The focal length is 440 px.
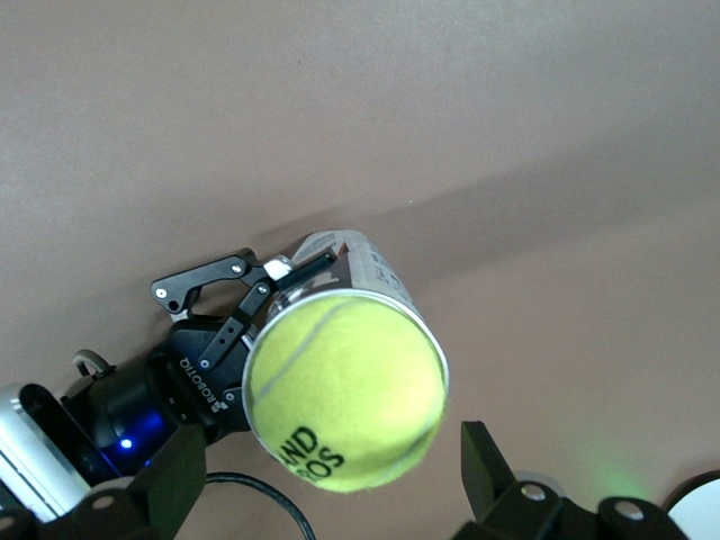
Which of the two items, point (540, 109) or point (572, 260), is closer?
point (540, 109)

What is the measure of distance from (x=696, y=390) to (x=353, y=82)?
0.464 meters

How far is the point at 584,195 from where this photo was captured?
1.196 ft

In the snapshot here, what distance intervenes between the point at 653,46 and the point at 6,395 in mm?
461

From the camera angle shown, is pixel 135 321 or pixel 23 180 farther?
pixel 135 321

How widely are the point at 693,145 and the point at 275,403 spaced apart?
1.299 feet

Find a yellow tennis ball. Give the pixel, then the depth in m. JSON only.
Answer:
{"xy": [343, 388], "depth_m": 0.163}

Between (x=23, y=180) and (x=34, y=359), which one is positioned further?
(x=34, y=359)

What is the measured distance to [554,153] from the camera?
1.148ft

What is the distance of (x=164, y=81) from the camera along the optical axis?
304 mm

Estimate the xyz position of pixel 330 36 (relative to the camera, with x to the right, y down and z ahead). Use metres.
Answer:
(-0.023, -0.166, 0.305)

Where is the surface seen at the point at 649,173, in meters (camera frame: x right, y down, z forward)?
(0.242, -0.083, 0.364)

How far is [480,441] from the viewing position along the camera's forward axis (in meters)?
0.132

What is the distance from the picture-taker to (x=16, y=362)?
1.177 feet

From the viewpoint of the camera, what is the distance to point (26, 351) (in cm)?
35.7

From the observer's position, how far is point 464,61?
320 millimetres

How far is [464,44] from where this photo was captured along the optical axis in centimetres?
31.6

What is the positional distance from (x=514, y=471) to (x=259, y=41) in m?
0.442
